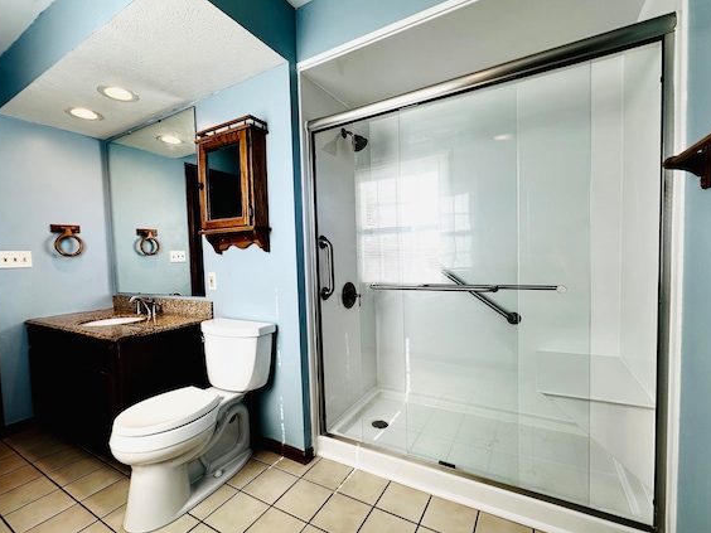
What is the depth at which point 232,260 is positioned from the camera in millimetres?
1920

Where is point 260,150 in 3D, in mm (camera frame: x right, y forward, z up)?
(-519, 1716, 629)

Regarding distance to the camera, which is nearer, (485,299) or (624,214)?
(624,214)

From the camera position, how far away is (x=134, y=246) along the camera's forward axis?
8.02 feet

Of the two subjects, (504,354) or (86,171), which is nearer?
(504,354)

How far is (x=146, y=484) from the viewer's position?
1321 millimetres

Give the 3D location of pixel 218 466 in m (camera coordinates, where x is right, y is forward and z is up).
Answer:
(-0.73, 1.64, -1.07)

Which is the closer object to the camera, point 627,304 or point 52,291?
point 627,304

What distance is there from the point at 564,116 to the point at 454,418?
1944 mm

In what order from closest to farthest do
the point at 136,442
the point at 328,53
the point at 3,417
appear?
the point at 136,442, the point at 328,53, the point at 3,417

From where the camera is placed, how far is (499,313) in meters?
2.02

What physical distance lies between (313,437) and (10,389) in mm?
2083

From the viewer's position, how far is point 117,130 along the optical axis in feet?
7.84

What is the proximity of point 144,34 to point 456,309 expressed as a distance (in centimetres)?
224

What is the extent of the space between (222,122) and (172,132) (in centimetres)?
58

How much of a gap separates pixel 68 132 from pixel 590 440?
3941mm

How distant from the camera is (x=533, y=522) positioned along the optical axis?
128cm

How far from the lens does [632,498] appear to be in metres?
1.31

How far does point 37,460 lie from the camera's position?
1.78 m

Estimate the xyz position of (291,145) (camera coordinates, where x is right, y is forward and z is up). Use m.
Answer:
(-0.34, 1.67, 0.64)

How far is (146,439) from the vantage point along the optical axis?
1.26 metres

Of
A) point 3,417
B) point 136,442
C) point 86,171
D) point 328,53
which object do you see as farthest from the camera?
point 86,171

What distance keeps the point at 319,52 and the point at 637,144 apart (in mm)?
1628
